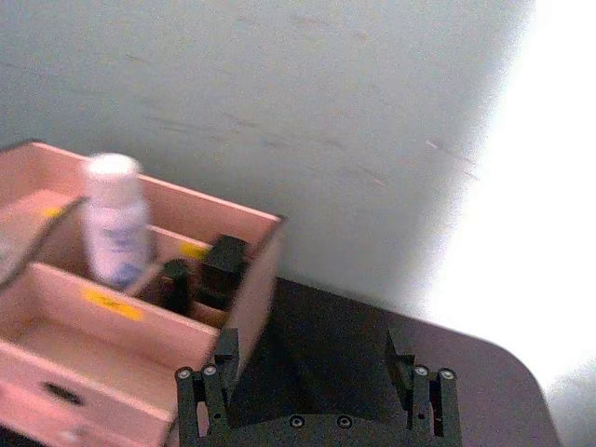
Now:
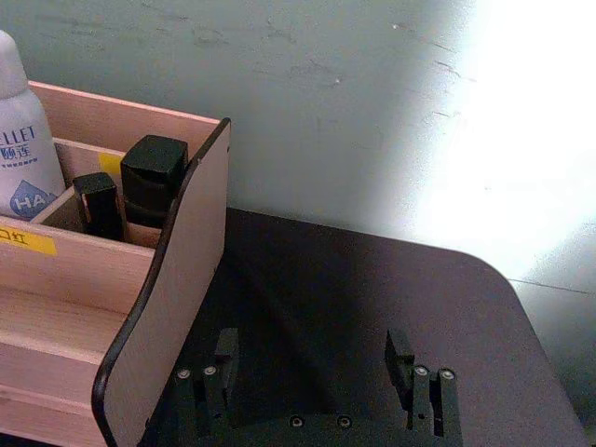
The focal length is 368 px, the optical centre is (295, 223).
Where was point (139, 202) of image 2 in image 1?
[208, 289]
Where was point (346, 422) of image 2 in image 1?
on the gripper
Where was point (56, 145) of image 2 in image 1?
[149, 231]
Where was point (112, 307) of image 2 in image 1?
[174, 366]
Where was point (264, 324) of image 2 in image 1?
[296, 392]
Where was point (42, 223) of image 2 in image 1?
[133, 295]
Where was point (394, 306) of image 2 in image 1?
hidden
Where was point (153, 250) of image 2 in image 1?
[216, 330]
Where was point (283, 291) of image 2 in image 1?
[315, 362]
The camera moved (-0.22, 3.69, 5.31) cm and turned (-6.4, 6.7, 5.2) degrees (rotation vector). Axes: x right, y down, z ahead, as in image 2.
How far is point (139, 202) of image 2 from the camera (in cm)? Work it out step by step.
In image 1: (208, 289)
Lens distortion: small
With the camera's turn undone = (208, 289) rotated by (6.4, -6.7, -5.2) degrees = (167, 258)
Shift in y = 258 - 202 = 56 px
Pixels from centre = 258 - 223 = 35 px
Depth = (focal length * move down - pixels from centre * move ahead) / shift = (368 * 3.69 - 35 * 5.31) / 56 = (1357.92 - 185.85) / 56 = 1172.07 / 56 = 20.9 cm
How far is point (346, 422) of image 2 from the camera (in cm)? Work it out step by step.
In image 1: it moves with the camera, so can't triangulate
Depth: about 10.3 cm
